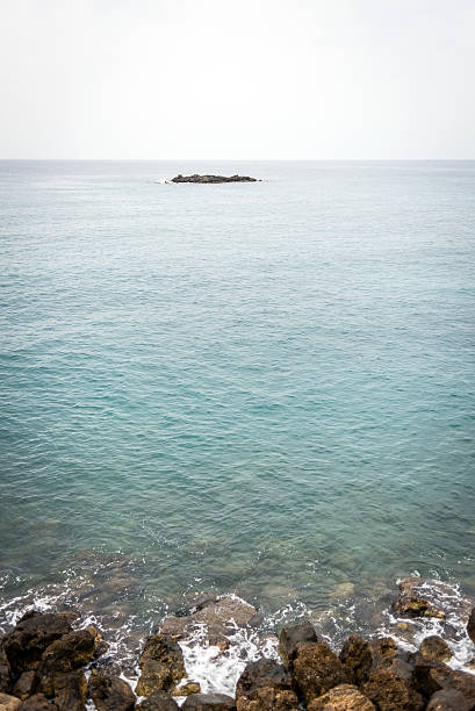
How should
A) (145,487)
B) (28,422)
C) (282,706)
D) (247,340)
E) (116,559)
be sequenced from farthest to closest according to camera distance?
1. (247,340)
2. (28,422)
3. (145,487)
4. (116,559)
5. (282,706)

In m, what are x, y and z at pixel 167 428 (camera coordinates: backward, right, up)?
(-41.84, -5.13, -5.35)

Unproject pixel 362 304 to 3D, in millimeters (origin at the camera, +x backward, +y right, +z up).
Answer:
(-71875, 15869, 6392)

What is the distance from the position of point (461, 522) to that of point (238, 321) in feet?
123

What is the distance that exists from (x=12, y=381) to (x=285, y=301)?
119 feet

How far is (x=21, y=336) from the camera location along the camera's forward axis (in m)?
58.9

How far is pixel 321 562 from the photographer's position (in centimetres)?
2906

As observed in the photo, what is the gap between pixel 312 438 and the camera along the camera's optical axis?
40.4 metres

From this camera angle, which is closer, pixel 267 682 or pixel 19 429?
pixel 267 682

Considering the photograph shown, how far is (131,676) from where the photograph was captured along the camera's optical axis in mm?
22000

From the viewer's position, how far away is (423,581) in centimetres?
2741

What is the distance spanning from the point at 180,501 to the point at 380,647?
1467 centimetres

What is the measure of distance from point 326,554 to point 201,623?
7968 mm

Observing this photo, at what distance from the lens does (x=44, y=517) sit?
1270 inches

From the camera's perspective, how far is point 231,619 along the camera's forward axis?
25.1 m

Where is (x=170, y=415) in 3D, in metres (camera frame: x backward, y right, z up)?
(-43.56, -5.17, -4.59)

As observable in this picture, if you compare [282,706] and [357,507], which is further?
[357,507]

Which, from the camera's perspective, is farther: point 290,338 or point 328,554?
point 290,338

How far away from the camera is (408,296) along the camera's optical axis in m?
75.2

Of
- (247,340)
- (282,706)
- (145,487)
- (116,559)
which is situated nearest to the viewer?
(282,706)

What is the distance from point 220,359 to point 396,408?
17.3 meters

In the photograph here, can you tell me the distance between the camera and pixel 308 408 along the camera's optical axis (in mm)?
44500

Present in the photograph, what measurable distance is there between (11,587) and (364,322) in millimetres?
48543
